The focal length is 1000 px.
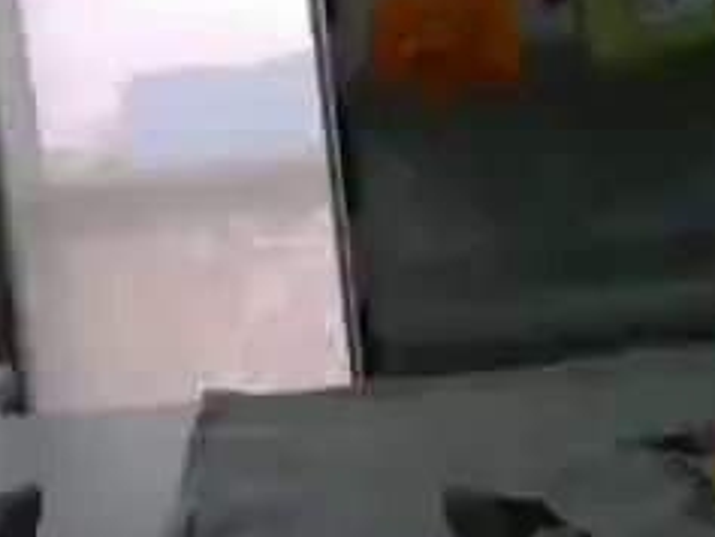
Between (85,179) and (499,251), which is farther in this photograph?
(85,179)

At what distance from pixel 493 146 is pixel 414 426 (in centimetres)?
104.8

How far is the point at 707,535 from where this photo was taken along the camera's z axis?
0.480 meters

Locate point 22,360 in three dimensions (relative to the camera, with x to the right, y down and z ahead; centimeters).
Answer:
(-67.1, 18.5, 192.0)

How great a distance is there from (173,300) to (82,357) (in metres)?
0.220

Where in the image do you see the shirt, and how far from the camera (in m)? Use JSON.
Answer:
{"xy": [423, 444], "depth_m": 0.635}

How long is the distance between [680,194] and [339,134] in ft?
1.794

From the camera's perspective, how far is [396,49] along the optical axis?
125.9 centimetres

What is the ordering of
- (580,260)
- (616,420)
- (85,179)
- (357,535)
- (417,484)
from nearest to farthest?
(357,535)
(417,484)
(616,420)
(580,260)
(85,179)

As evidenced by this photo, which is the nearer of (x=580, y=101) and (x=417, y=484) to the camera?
(x=417, y=484)

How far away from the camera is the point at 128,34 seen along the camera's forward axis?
182.9 cm

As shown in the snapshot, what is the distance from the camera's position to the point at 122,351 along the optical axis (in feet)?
6.287

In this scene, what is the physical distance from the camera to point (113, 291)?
1901 mm

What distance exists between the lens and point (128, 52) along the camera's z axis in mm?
1834

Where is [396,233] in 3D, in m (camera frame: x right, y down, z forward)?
(0.057, -0.057, 1.672)

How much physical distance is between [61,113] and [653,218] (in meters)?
1.064

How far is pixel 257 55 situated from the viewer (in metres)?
1.831

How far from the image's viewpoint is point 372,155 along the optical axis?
65.04 inches
